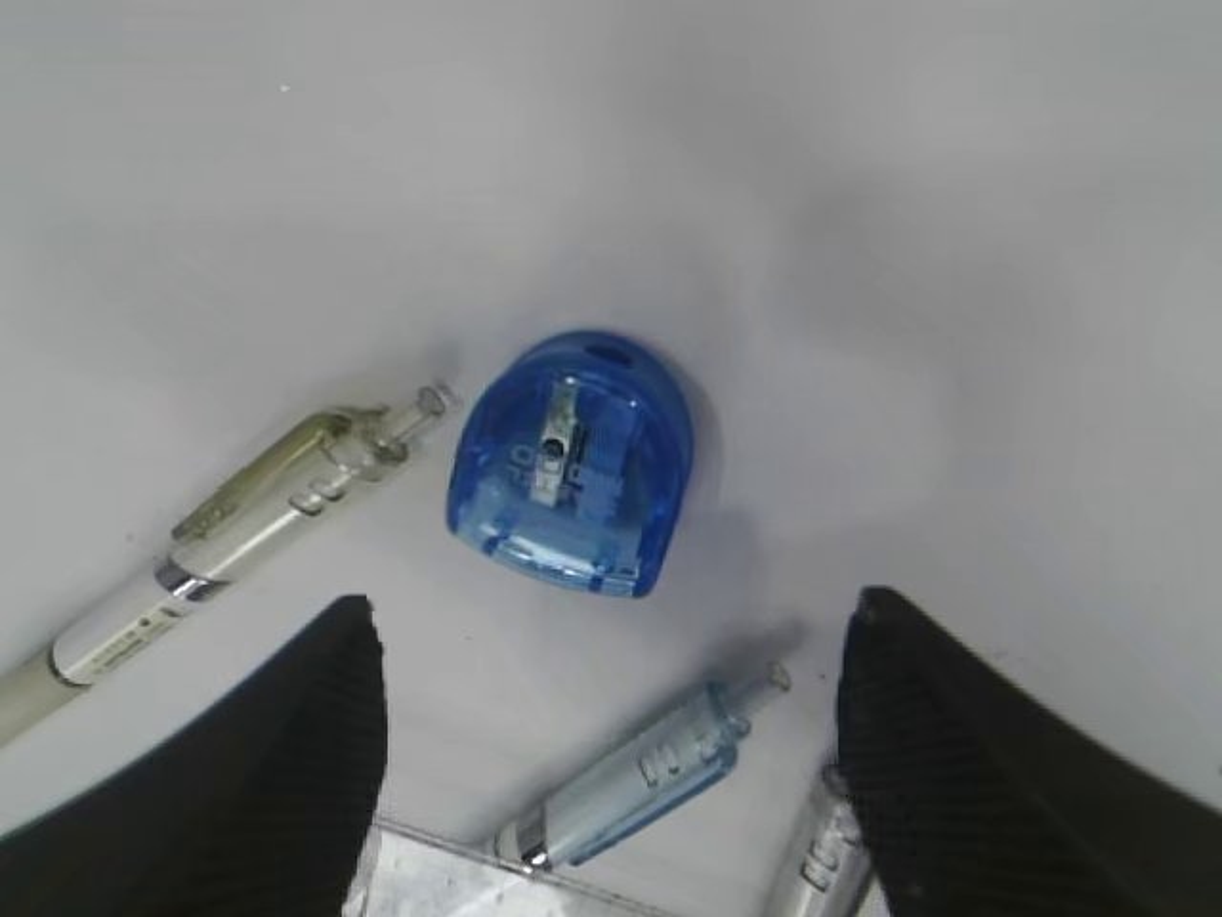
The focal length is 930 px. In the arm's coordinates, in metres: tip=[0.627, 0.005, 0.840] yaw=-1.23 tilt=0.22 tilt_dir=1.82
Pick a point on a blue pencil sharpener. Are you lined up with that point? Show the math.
Blue pencil sharpener: pixel (569, 467)
Going straight down, the gripper lands at: (640, 514)
Gap right in the picture ≈ -0.012 m
Gap up in the picture ≈ 0.006 m
Picture right, in the arm's axes = (cos(yaw), sin(yaw)) = (cos(-1.23), sin(-1.23)) = (0.334, -0.942)
Picture up, in the arm's axes = (-sin(yaw), cos(yaw)) = (0.942, 0.334)
Move = gap right × picture right + gap up × picture up = -0.012 × (0.334, -0.942) + 0.006 × (0.942, 0.334) = (0.002, 0.013) m
New position = tip + move = (0.627, 0.005) + (0.002, 0.013) = (0.629, 0.018) m
Distance to move = √(0.002² + 0.013²) = 0.013 m
Lined up (within 0.02 m)? 0.013 < 0.02, so yes
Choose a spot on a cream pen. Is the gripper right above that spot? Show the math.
Cream pen: pixel (231, 554)
Going straight down, the gripper lands at: (640, 514)
Gap right in the picture ≈ -0.074 m
Gap up in the picture ≈ -0.017 m
Picture right, in the arm's axes = (cos(yaw), sin(yaw)) = (cos(-1.23), sin(-1.23)) = (0.334, -0.942)
Picture up, in the arm's axes = (-sin(yaw), cos(yaw)) = (0.942, 0.334)
Move = gap right × picture right + gap up × picture up = -0.074 × (0.334, -0.942) + (-0.017) × (0.942, 0.334) = (-0.041, 0.064) m
New position = tip + move = (0.627, 0.005) + (-0.041, 0.064) = (0.586, 0.069) m
Distance to move = √((-0.041)² + 0.064²) = 0.076 m
Lined up (within 0.02 m)? 0.076 ≥ 0.02, so no
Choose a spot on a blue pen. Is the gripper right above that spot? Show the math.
Blue pen: pixel (638, 772)
Going straight down, the gripper lands at: (640, 514)
Gap right in the picture ≈ 0.000 m
Gap up in the picture ≈ -0.053 m
Picture right, in the arm's axes = (cos(yaw), sin(yaw)) = (cos(-1.23), sin(-1.23)) = (0.334, -0.942)
Picture up, in the arm's axes = (-sin(yaw), cos(yaw)) = (0.942, 0.334)
Move = gap right × picture right + gap up × picture up = 0.000 × (0.334, -0.942) + (-0.053) × (0.942, 0.334) = (-0.050, -0.018) m
New position = tip + move = (0.627, 0.005) + (-0.050, -0.018) = (0.577, -0.013) m
Distance to move = √((-0.050)² + (-0.018)²) = 0.053 m
Lined up (within 0.02 m)? 0.053 ≥ 0.02, so no
